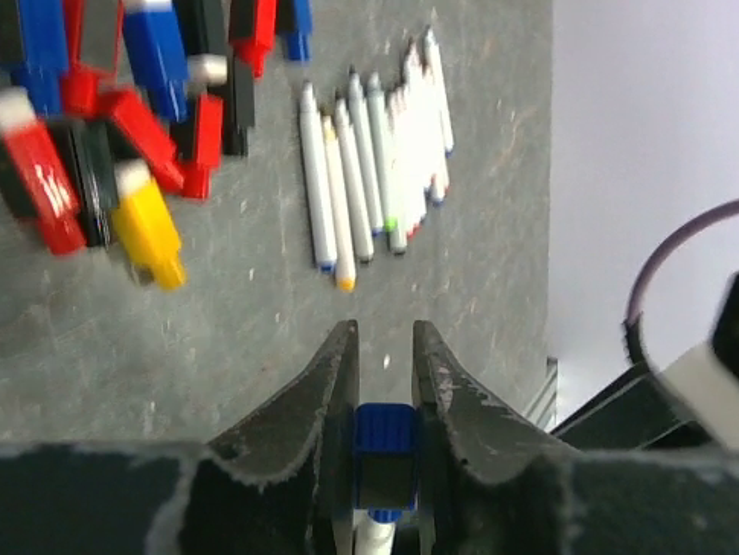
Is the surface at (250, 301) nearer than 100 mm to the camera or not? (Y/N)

N

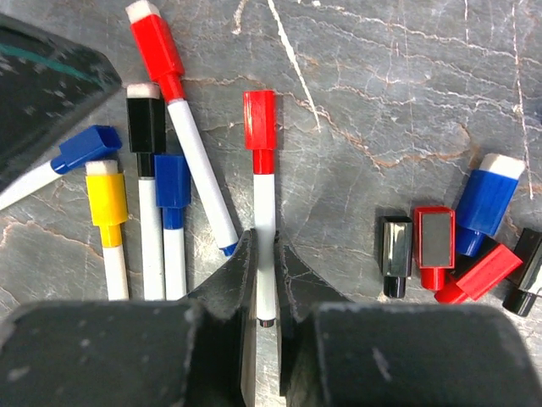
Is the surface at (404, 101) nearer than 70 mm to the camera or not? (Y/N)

N

